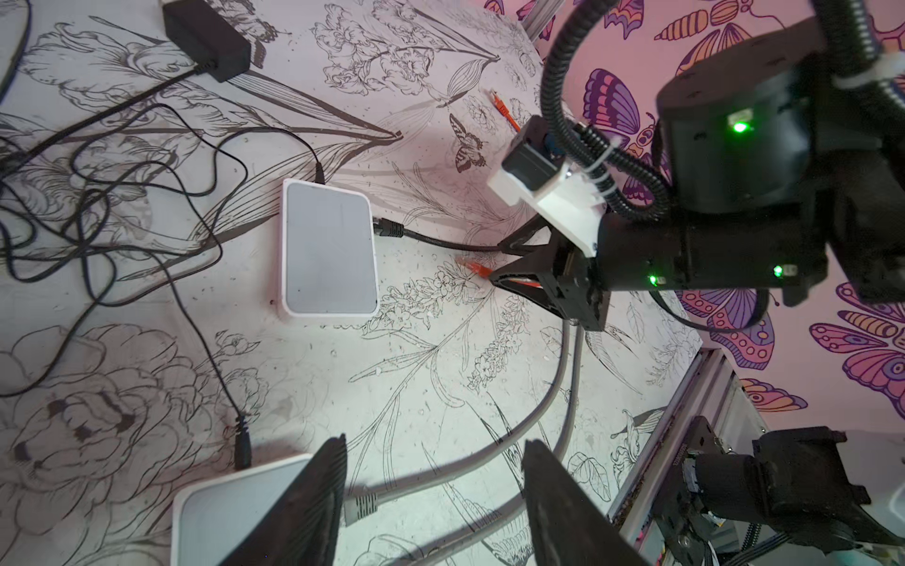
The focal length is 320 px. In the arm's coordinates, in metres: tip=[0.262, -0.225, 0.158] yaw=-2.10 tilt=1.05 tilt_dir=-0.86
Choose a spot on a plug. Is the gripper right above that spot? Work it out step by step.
Plug: pixel (199, 30)
Going straight down, the gripper lands at: (317, 462)
Error right in the image ≈ -0.141 m
Error up in the image ≈ 0.274 m
Image right, in the arm's axes = (cos(yaw), sin(yaw)) = (cos(-2.10), sin(-2.10)) = (-0.505, -0.863)
Image up, in the arm's axes = (-sin(yaw), cos(yaw)) = (0.863, -0.505)
Move = error right * image right + error up * image up = -0.141 * (-0.505, -0.863) + 0.274 * (0.863, -0.505) = (0.308, -0.017) m
Target = tip + move = (0.262, -0.225) + (0.308, -0.017) = (0.570, -0.242) m
Distance to move = sqrt(0.308^2 + (-0.017)^2) = 0.308 m
Lined up (within 0.02 m)? 0.308 >= 0.02, so no
